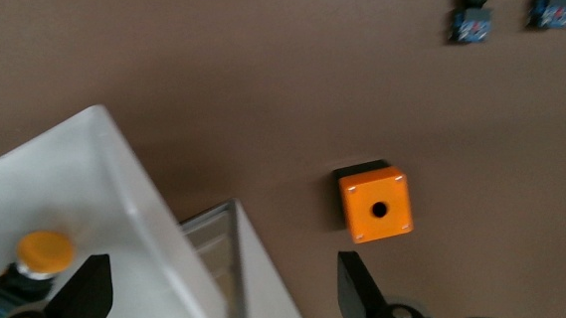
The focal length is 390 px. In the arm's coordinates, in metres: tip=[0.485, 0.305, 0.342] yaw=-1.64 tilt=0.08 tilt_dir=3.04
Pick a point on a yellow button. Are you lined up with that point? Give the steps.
Yellow button: at (45, 251)
Where the gripper would land: (239, 113)
Error right in the image ≈ -0.138 m
Error up in the image ≈ -0.056 m
Image right, in the arm's axes = (cos(yaw), sin(yaw)) = (cos(-1.64), sin(-1.64)) = (-0.069, -0.998)
Image up, in the arm's axes = (-sin(yaw), cos(yaw)) = (0.998, -0.069)
Move = error right · image right + error up · image up = -0.138 · (-0.069, -0.998) + (-0.056) · (0.998, -0.069) = (-0.046, 0.142) m
New position = tip + move = (0.485, 0.305) + (-0.046, 0.142) = (0.439, 0.447) m
Length of the move = √((-0.046)² + 0.142²) = 0.149 m
Lined up (within 0.02 m)? 0.149 ≥ 0.02, so no
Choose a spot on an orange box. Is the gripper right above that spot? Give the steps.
Orange box: at (374, 193)
Where the gripper would land: (239, 113)
Error right in the image ≈ 0.163 m
Error up in the image ≈ -0.090 m
Image right, in the arm's axes = (cos(yaw), sin(yaw)) = (cos(-1.64), sin(-1.64)) = (-0.069, -0.998)
Image up, in the arm's axes = (-sin(yaw), cos(yaw)) = (0.998, -0.069)
Move = error right · image right + error up · image up = 0.163 · (-0.069, -0.998) + (-0.090) · (0.998, -0.069) = (-0.101, -0.156) m
New position = tip + move = (0.485, 0.305) + (-0.101, -0.156) = (0.384, 0.149) m
Length of the move = √((-0.101)² + (-0.156)²) = 0.186 m
Lined up (within 0.02 m)? 0.186 ≥ 0.02, so no
